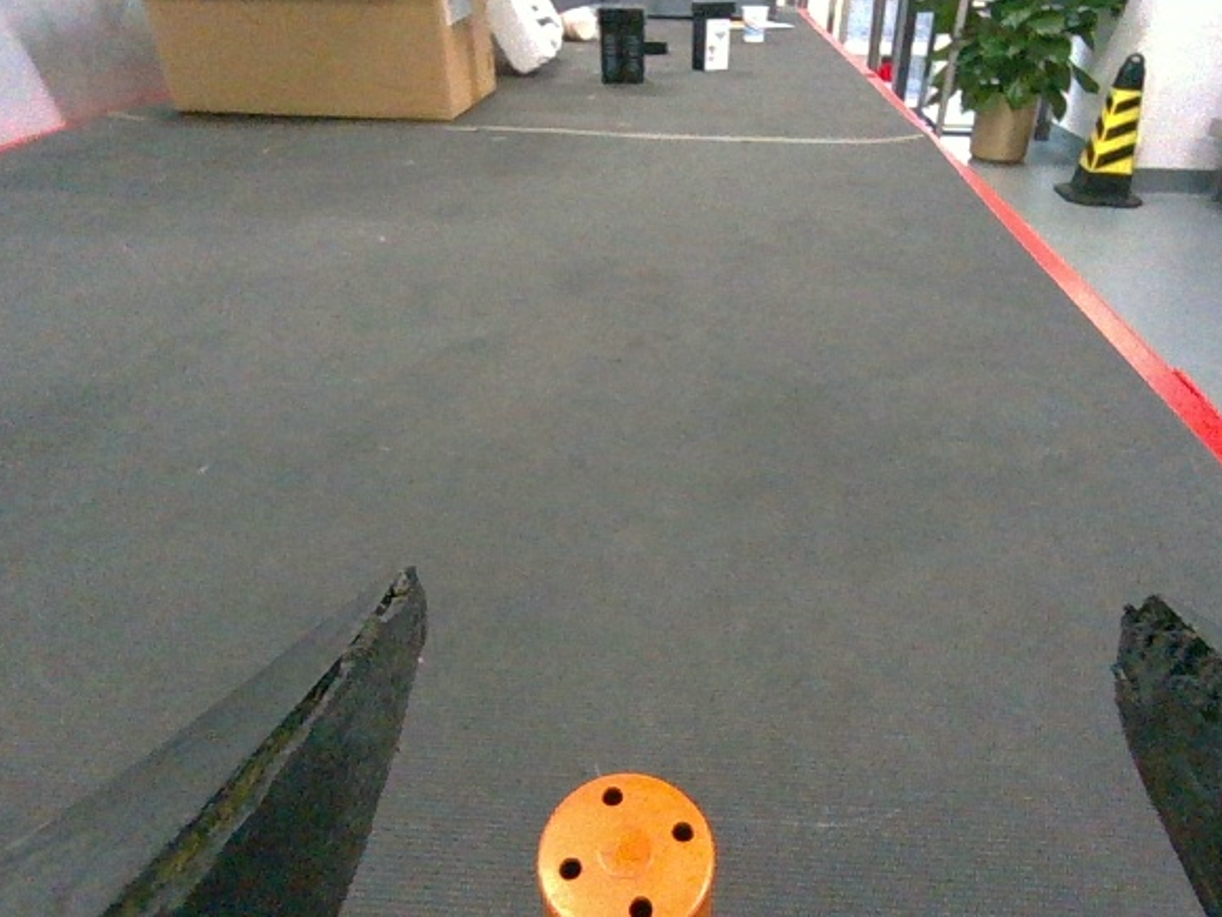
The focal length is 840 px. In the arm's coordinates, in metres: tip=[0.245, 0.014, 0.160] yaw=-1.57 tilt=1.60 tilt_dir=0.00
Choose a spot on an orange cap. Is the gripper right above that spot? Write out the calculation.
Orange cap: at (627, 846)
Going straight down, the gripper lands: below the picture
Offset right in the picture ≈ -0.016 m
Offset up in the picture ≈ 0.062 m
Picture right, in the arm's axes = (cos(yaw), sin(yaw)) = (cos(-1.57), sin(-1.57)) = (0.001, -1.000)
Picture up, in the arm's axes = (-sin(yaw), cos(yaw)) = (1.000, 0.001)
Move = offset right × picture right + offset up × picture up = -0.016 × (0.001, -1.000) + 0.062 × (1.000, 0.001) = (0.062, 0.016) m
New position = tip + move = (0.245, 0.014) + (0.062, 0.016) = (0.307, 0.030) m
Length of the move = √(0.062² + 0.016²) = 0.064 m
Lined up (within 0.02 m)? 0.064 ≥ 0.02, so no
